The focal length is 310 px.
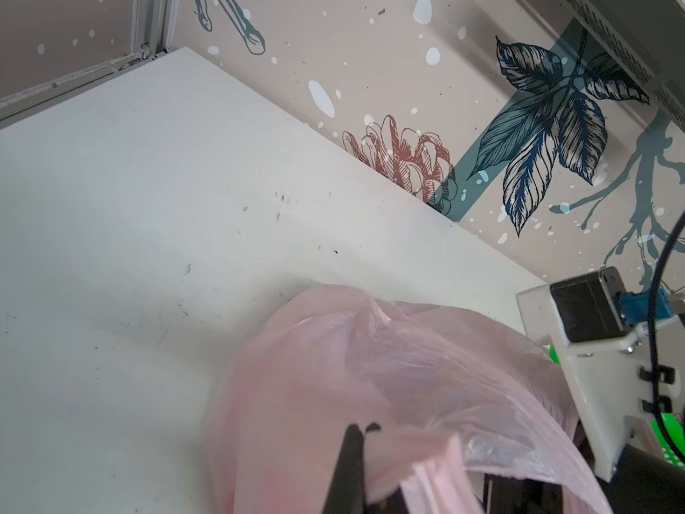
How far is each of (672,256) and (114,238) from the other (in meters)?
1.019

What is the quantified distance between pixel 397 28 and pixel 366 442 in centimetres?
56.9

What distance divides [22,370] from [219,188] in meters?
0.234

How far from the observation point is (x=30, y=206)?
0.887ft

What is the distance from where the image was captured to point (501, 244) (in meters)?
0.711

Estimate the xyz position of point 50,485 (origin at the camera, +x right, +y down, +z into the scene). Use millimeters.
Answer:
(-163, 120, 186)

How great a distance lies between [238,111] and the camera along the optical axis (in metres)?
0.502

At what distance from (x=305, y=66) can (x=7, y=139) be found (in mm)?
398

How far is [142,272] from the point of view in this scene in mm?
283

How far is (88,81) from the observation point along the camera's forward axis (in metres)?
0.453

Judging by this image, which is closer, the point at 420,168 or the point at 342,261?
the point at 342,261

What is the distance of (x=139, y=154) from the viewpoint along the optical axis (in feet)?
1.173

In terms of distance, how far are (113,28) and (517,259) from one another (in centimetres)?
85.0

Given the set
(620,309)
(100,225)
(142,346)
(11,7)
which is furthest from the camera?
(11,7)

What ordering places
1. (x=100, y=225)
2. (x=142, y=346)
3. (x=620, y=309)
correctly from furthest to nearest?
(x=100, y=225) > (x=142, y=346) > (x=620, y=309)

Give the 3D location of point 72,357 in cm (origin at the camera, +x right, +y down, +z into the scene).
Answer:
(-18.3, 6.4, 22.5)

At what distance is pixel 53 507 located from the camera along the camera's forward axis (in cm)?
18.2

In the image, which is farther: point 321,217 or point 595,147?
point 595,147

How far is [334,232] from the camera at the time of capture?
44.6 cm

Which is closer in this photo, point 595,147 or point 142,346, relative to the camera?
point 142,346

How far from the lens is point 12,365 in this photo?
0.209 meters

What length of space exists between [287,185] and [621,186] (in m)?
0.653

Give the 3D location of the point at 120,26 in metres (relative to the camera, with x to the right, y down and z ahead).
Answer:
(-0.325, -0.317, 0.486)
